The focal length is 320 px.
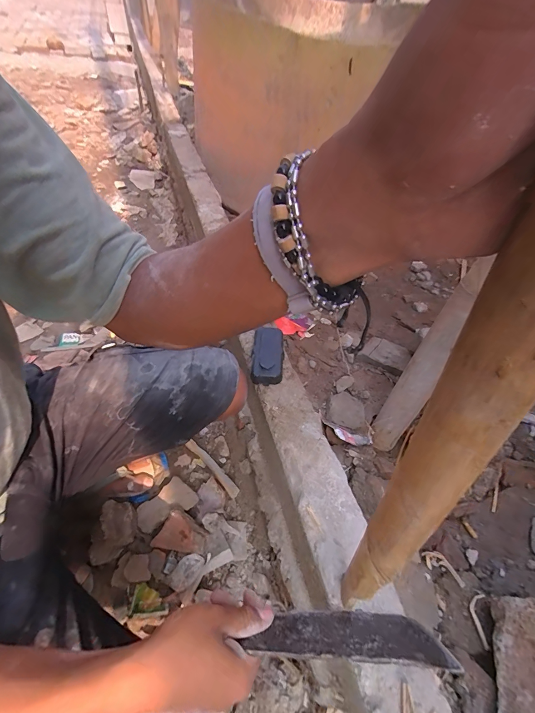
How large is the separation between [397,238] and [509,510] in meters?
0.663

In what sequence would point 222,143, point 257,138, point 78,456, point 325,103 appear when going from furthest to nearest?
point 222,143 → point 257,138 → point 325,103 → point 78,456

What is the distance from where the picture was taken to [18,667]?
0.234 meters

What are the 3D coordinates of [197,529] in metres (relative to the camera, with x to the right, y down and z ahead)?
(-0.135, 0.334, 0.619)

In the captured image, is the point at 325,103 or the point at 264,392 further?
the point at 325,103

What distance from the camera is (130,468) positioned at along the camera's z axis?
0.681m

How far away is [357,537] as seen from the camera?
1.225 ft

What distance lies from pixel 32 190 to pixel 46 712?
0.351m

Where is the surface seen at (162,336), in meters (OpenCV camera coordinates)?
(-0.081, -0.016, 0.247)

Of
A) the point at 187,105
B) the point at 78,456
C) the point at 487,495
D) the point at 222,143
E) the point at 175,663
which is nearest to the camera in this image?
the point at 175,663

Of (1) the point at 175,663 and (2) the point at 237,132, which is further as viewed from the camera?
(2) the point at 237,132

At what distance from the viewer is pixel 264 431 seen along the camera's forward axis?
0.621 metres

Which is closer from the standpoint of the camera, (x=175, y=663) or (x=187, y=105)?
(x=175, y=663)

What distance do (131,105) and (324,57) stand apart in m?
2.048

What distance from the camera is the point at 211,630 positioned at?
10.78 inches

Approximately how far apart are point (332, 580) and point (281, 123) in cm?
87.7

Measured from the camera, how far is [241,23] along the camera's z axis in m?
0.728

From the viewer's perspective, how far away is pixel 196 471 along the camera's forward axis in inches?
27.78

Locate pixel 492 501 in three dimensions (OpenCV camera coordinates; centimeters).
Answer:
(40.6, 26.2, 57.8)

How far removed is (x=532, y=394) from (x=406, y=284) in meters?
0.964

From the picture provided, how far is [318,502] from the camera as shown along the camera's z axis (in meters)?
0.401

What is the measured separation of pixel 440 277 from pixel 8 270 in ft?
3.594

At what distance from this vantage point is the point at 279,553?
0.518 meters
